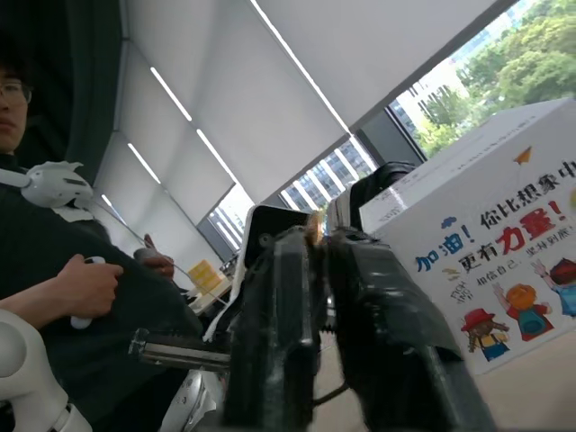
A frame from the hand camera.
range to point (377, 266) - 72 millimetres
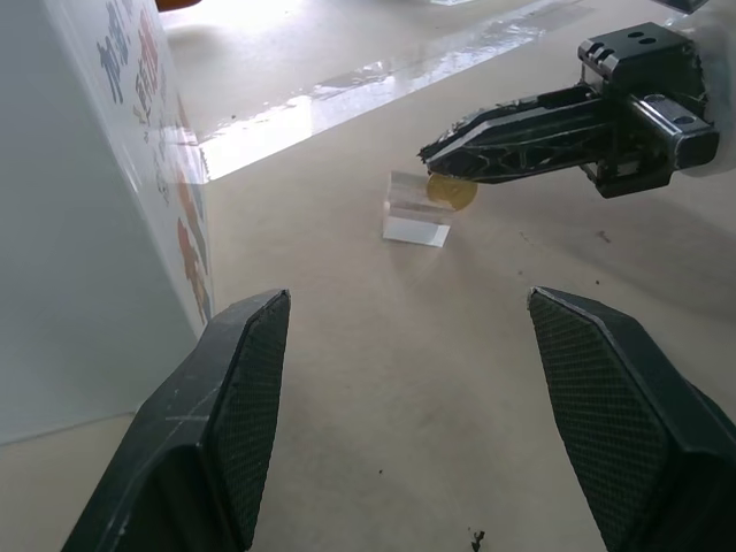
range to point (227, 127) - 278 millimetres
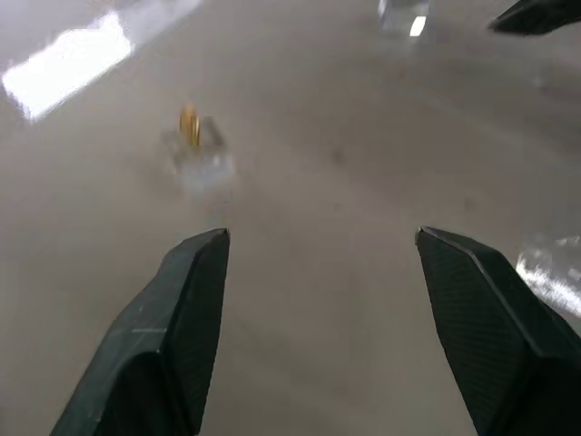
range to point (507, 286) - 66 millimetres
